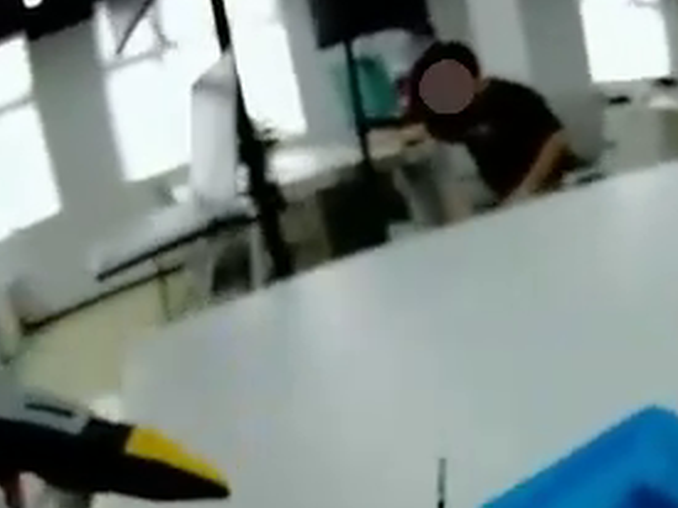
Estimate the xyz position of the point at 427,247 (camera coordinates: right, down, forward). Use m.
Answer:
(0.132, -0.009, 0.771)

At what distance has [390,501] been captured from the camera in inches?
11.52

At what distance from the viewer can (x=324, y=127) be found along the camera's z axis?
427.2 cm

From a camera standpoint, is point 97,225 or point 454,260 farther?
point 97,225

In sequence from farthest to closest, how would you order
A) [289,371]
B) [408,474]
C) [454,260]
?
1. [454,260]
2. [289,371]
3. [408,474]

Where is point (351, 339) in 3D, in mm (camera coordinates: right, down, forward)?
(12, 88, 534)

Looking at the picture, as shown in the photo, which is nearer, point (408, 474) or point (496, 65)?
point (408, 474)

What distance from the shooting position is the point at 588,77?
11.889 ft

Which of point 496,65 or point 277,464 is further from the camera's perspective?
point 496,65

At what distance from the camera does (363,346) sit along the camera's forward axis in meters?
0.51

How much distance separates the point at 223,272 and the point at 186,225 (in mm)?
1407

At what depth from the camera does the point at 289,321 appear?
2.028 feet

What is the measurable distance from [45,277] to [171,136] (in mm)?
1517

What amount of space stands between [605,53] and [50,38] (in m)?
5.01

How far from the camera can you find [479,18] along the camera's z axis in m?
3.75

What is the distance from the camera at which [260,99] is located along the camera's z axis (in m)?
4.09

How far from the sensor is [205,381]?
52.2 centimetres

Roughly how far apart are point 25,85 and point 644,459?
450.3 centimetres

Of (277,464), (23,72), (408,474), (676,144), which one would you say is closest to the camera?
(408,474)

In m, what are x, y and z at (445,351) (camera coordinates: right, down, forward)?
(0.095, 0.088, 0.456)

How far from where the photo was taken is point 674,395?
301 millimetres

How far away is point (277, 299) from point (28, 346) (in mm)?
3689

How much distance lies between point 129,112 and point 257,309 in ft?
12.01
